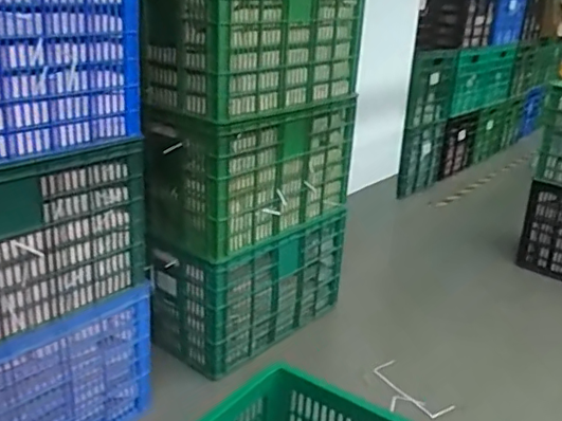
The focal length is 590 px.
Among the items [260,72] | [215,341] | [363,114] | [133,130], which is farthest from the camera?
[363,114]

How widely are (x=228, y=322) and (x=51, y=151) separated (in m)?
0.76

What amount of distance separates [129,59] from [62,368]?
740 mm

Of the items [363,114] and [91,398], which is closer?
[91,398]

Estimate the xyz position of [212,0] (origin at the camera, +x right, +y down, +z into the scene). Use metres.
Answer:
(-0.162, -0.494, 1.393)

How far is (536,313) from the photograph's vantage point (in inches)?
86.13

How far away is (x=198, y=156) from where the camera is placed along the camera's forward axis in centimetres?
156.3

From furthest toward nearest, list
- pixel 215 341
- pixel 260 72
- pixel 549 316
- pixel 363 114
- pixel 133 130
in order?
pixel 363 114 > pixel 549 316 > pixel 215 341 > pixel 260 72 > pixel 133 130

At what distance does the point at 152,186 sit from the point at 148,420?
2.081 ft

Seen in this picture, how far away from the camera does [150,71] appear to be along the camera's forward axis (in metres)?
1.60

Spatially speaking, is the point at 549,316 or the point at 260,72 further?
the point at 549,316

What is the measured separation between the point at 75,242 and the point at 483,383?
1.21m

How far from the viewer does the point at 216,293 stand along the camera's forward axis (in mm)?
1649

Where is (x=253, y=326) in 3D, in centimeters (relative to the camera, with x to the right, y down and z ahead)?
(-8.5, 35.9, 185.4)

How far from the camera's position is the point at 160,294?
5.946ft

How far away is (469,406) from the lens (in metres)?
1.70

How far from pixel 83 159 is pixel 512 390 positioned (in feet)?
4.39

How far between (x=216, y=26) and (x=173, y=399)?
1009 mm

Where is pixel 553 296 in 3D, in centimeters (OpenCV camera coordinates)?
(106.9, 33.9, 232.2)

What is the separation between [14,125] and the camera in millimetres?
1167

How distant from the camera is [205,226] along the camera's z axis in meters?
1.62

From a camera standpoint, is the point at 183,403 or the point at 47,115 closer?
the point at 47,115

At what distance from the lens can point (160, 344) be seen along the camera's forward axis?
183.4cm
